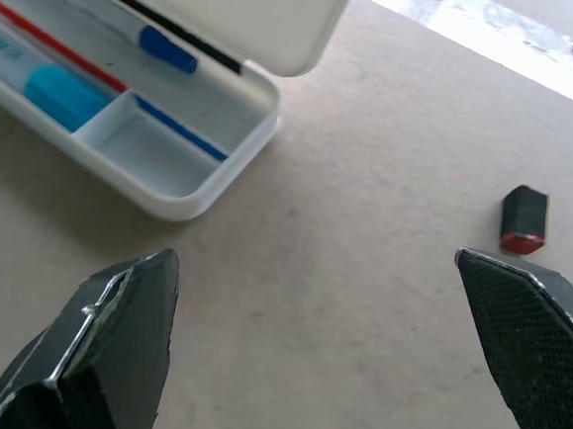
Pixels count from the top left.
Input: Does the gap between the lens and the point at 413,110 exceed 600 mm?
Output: No.
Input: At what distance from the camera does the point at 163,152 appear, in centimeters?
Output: Around 18.5 cm.
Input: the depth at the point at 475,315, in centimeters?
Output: Around 9.2 cm.
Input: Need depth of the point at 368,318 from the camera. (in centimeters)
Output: Around 16.9 cm.
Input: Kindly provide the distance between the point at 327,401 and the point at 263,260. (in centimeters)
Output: Around 6.3 cm.
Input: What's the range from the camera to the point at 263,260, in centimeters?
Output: Around 17.3 cm.
